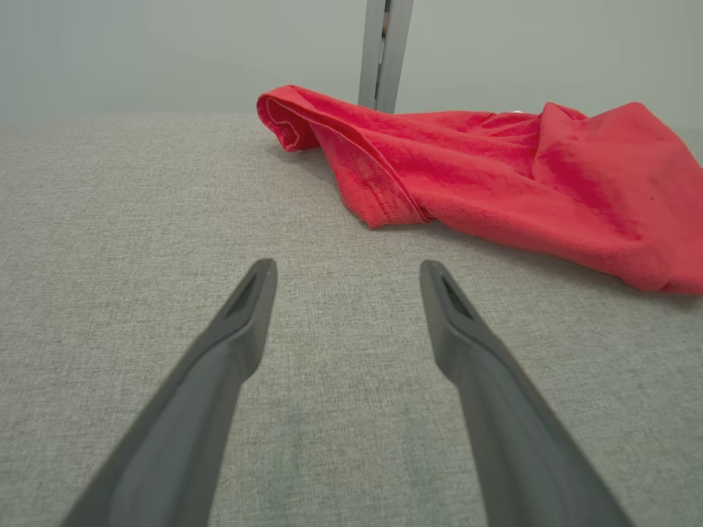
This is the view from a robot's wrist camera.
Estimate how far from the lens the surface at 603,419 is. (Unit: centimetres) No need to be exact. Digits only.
16
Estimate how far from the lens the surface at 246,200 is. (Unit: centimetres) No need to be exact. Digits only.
24
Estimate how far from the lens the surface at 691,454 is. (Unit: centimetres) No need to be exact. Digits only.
15
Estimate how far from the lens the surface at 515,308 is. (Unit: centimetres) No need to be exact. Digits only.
19
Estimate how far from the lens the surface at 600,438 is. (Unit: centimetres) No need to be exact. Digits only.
15
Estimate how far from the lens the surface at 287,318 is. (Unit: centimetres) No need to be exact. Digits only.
18
